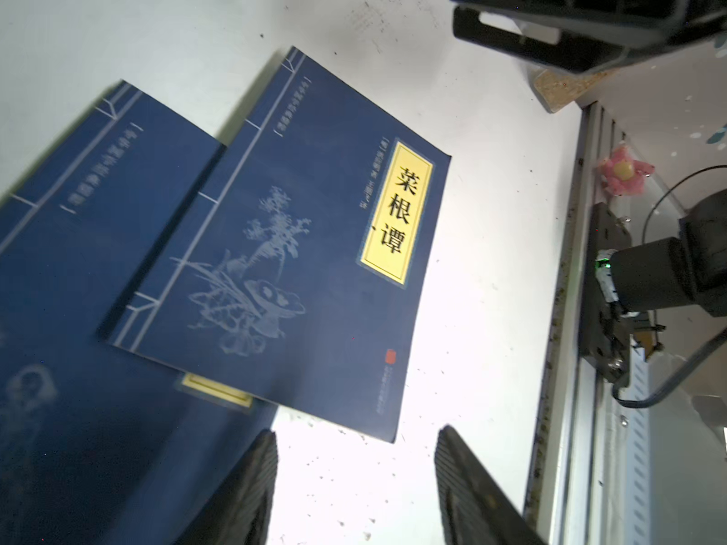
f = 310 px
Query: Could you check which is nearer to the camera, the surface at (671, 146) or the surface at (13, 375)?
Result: The surface at (13, 375)
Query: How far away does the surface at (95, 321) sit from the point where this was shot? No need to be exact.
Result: 0.12 metres
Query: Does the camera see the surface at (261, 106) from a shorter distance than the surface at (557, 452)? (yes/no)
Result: Yes
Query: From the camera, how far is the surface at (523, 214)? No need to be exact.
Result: 0.31 metres
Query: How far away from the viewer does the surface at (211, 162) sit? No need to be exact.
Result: 0.15 metres
